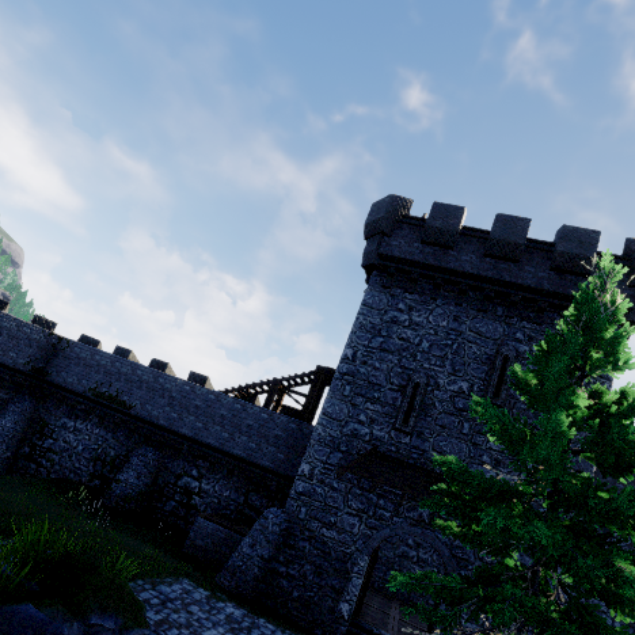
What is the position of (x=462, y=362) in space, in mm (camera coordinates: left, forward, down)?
(-5636, 16754, 1817)

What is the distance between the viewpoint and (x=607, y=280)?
861 cm

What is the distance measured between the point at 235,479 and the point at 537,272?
1602cm

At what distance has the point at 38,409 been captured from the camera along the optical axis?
23.9 meters

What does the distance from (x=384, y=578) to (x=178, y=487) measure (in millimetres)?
11382

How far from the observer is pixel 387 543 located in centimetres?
2160

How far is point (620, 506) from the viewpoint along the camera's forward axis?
6.15 m

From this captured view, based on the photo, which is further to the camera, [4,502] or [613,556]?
[4,502]

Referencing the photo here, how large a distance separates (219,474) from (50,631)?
15.1 meters

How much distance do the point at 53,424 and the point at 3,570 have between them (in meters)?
19.6

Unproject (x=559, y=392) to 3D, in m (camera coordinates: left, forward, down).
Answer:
(-4.25, 7.49, 1.34)

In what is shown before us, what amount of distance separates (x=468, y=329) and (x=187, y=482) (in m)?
14.8

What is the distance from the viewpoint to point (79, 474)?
71.6ft

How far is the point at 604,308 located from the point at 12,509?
17.8m

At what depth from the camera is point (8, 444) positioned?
22.3 metres

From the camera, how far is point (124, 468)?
67.3ft

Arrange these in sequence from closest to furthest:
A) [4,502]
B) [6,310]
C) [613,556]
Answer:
[613,556], [4,502], [6,310]

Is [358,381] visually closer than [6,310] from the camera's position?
Yes

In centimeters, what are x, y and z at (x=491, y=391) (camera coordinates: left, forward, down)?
(-652, 1596, 280)

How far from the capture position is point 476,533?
26.8 ft

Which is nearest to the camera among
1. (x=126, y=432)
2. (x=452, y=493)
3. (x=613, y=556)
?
(x=613, y=556)

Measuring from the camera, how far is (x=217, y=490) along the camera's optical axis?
2011cm

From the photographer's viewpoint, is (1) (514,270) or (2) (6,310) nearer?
(1) (514,270)
